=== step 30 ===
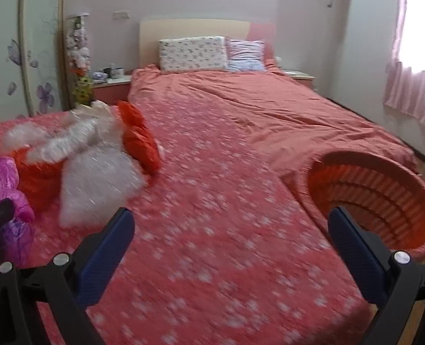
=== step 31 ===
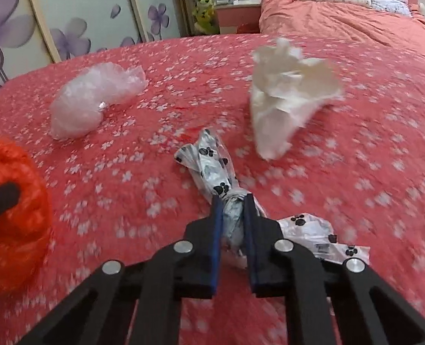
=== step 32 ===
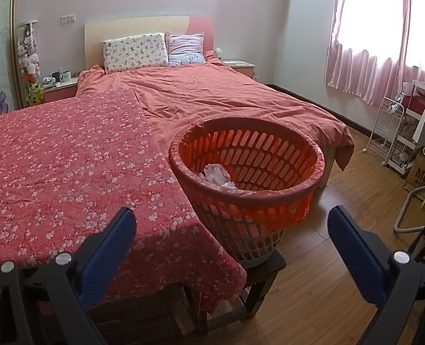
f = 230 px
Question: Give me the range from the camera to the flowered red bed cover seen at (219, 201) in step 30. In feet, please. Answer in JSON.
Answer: {"result_ft": 0.9}

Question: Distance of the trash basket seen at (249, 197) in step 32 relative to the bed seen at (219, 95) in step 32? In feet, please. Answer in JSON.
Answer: {"result_ft": 4.2}

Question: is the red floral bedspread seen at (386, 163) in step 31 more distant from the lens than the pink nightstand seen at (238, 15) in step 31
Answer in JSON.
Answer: {"result": false}

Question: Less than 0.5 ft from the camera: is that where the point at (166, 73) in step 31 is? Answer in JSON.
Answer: {"result": false}

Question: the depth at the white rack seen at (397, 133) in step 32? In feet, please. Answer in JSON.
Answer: {"result_ft": 4.8}

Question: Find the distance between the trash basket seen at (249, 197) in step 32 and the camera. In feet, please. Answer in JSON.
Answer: {"result_ft": 1.0}

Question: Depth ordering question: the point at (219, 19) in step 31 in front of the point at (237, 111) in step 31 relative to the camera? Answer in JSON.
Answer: {"result": false}

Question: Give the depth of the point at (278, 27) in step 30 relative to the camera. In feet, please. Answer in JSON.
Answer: {"result_ft": 7.5}

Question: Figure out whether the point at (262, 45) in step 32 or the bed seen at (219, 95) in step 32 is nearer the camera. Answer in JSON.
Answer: {"result": "bed seen at (219, 95) in step 32"}

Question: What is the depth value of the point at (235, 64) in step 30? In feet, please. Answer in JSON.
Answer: {"result_ft": 7.0}

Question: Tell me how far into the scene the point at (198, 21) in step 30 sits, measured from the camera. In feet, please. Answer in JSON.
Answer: {"result_ft": 6.6}

